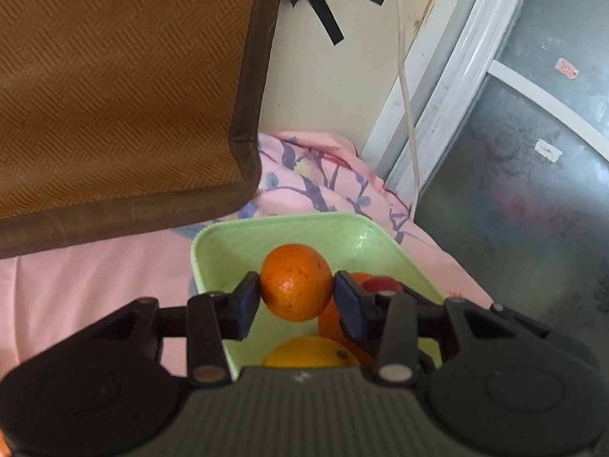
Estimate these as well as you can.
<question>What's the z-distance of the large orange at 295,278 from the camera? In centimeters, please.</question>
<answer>13.3 cm.</answer>
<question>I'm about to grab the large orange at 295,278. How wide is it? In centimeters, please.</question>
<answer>3.3 cm.</answer>
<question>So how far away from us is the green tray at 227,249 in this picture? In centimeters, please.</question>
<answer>21.7 cm.</answer>
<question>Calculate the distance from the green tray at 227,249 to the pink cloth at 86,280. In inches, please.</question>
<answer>4.5 in.</answer>
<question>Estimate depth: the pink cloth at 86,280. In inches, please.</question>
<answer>7.4 in.</answer>
